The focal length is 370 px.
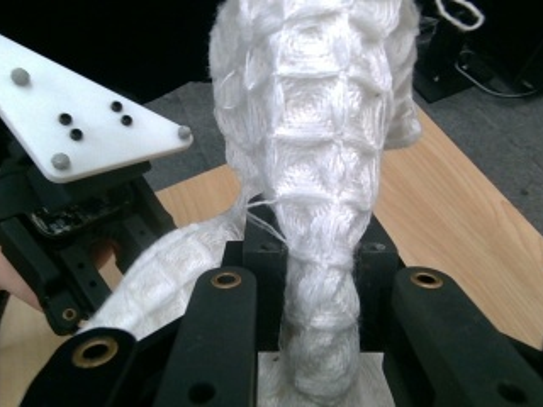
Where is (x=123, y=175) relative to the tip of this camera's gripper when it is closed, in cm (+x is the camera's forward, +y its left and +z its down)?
(5.0, 7.5, -1.9)

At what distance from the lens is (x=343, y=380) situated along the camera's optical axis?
7.8 cm

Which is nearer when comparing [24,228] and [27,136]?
[27,136]

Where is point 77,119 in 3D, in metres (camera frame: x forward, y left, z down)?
(0.140, 0.074, -0.032)

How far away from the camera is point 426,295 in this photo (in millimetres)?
67

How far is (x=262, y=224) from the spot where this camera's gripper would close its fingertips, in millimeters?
31

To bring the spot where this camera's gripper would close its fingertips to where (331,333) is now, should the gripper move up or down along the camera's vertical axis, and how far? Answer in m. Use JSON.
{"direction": "down", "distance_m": 0.020}

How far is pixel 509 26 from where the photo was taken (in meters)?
1.246

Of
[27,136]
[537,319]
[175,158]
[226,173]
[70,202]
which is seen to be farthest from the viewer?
[175,158]

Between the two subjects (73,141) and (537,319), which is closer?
(73,141)

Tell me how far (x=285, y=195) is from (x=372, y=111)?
0.084 feet

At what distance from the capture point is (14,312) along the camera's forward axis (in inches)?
16.37

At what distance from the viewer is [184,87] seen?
143.1cm

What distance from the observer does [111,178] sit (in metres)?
0.160

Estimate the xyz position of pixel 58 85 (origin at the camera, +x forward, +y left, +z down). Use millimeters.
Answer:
(140, 81, -45)

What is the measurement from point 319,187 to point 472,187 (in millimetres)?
445

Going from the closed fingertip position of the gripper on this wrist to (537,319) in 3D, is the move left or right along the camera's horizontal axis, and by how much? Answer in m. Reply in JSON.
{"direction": "right", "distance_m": 0.259}

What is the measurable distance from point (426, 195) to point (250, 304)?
1.418 feet

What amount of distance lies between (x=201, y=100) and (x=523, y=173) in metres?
1.144

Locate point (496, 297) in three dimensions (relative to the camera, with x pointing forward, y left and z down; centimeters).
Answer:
(38.2, -23.5, 9.8)

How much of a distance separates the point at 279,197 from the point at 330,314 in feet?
0.085

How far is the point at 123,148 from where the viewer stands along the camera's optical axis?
0.146 metres

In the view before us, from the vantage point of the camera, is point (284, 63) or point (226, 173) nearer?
point (284, 63)

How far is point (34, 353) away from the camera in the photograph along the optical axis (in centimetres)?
39.0

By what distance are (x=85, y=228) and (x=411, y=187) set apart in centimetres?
38.7

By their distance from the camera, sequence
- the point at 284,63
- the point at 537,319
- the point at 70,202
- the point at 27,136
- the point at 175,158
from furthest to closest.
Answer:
the point at 175,158, the point at 537,319, the point at 70,202, the point at 27,136, the point at 284,63

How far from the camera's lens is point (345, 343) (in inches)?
3.01
